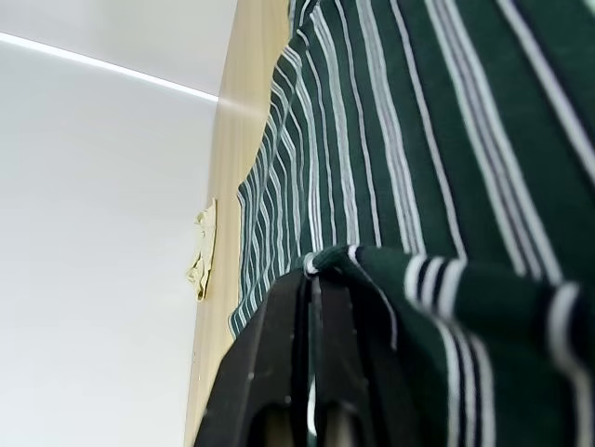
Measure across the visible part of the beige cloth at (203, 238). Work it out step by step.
Physical span ≈ 20.6 cm
Edges: (195, 291), (208, 207)
Span in pixels = √((208 − 195)² + (291 − 207)²) = 85 px
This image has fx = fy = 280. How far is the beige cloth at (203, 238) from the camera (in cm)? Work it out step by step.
Distance = focal length × physical span ÷ span in pixels = 280 × 20.6 ÷ 85 = 67.9 cm
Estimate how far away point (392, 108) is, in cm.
11.0
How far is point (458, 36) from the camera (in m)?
0.10
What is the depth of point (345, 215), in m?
0.13
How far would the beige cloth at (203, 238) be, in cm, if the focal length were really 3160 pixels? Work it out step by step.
Distance = focal length × physical span ÷ span in pixels = 3160 × 20.6 ÷ 85 = 765.8 cm
